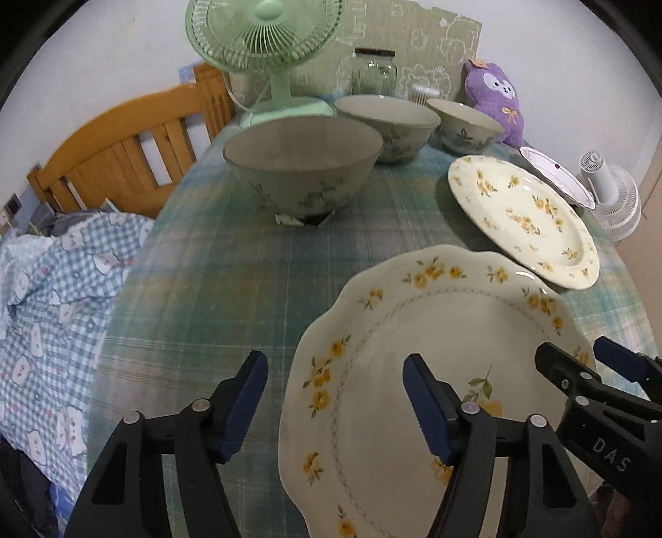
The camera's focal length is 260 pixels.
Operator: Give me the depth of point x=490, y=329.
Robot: ~147 mm
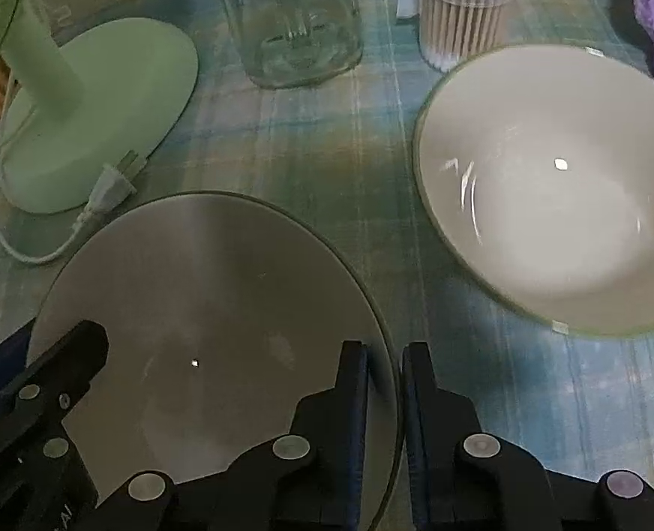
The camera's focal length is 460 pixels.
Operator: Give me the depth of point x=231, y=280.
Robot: ~152 mm
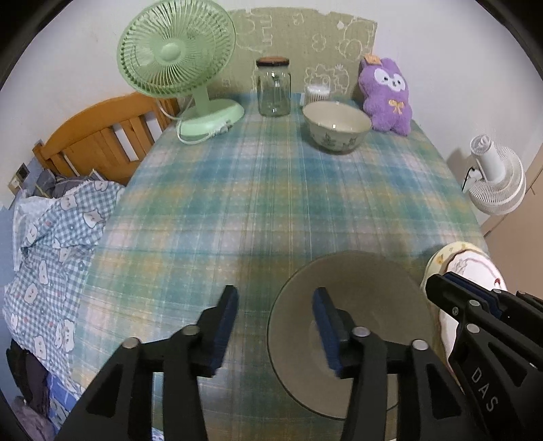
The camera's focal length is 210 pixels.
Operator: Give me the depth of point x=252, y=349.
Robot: ~193 mm
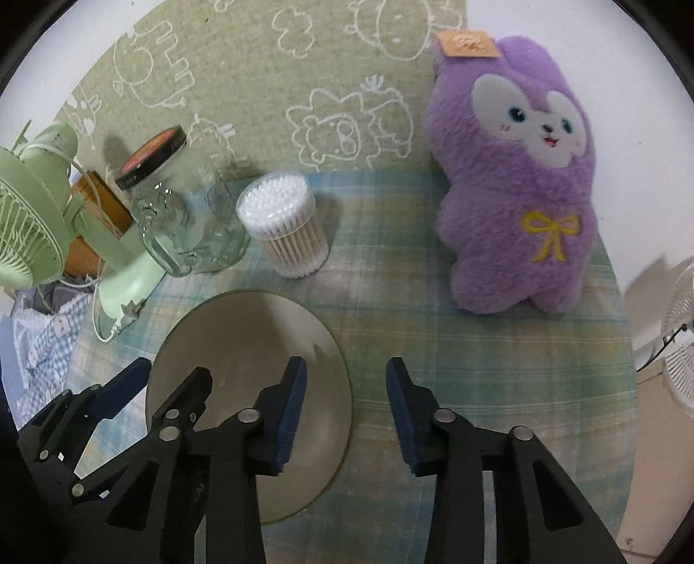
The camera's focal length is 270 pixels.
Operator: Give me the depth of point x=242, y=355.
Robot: ~151 mm
